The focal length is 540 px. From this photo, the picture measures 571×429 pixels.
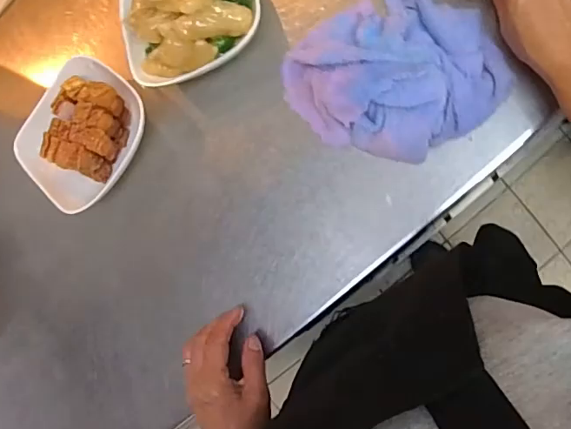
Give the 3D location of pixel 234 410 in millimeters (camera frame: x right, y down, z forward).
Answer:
(-45, 165, 429)

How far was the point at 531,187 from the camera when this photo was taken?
1180mm

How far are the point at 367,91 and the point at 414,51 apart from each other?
60mm

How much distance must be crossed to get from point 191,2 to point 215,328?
11.86 inches

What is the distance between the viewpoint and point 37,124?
1.810 feet

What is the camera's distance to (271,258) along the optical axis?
507 millimetres

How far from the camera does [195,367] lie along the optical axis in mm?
458

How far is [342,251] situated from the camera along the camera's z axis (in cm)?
48.6

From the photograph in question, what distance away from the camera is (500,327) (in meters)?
0.231

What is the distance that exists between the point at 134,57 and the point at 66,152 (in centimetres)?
12.1

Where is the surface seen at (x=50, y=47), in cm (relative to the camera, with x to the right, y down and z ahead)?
(-30.8, -21.8, 62.5)

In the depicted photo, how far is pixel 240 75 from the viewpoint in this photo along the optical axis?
1.765 ft

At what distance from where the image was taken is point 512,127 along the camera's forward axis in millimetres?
452

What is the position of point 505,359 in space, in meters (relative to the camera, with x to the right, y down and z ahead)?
(0.098, 0.065, 0.219)

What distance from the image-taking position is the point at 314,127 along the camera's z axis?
0.502 metres
